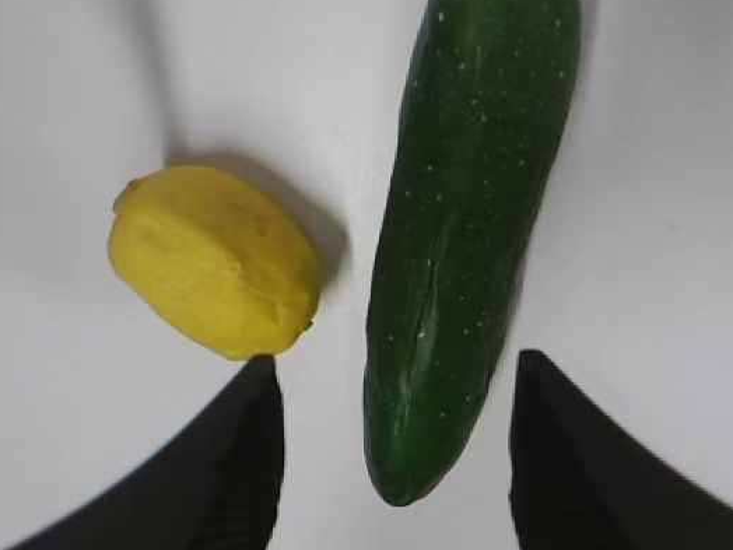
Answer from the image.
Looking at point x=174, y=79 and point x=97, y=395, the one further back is point x=97, y=395.
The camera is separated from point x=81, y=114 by 23.2 cm.
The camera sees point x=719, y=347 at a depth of 21.8 cm.
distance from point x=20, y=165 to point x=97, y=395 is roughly 9.1 cm
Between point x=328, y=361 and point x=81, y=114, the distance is 11.8 cm.
